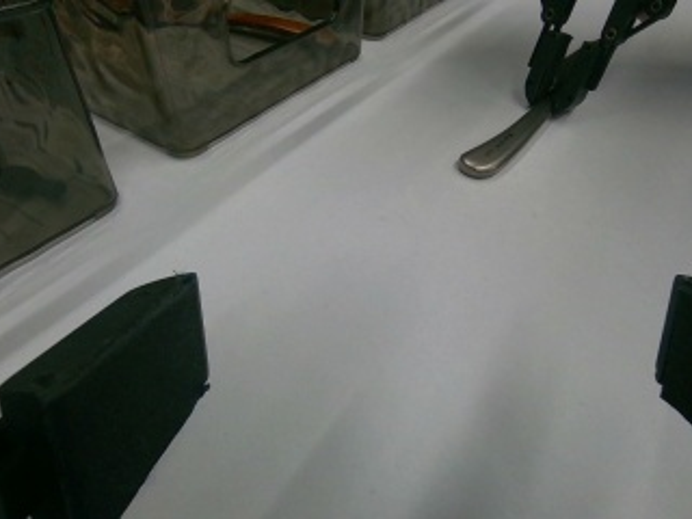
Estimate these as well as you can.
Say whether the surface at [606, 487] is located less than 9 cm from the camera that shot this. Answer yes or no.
No
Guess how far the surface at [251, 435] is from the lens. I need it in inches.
5 in
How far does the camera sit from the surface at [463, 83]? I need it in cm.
29 cm
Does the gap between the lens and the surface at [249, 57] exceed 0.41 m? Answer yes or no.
No
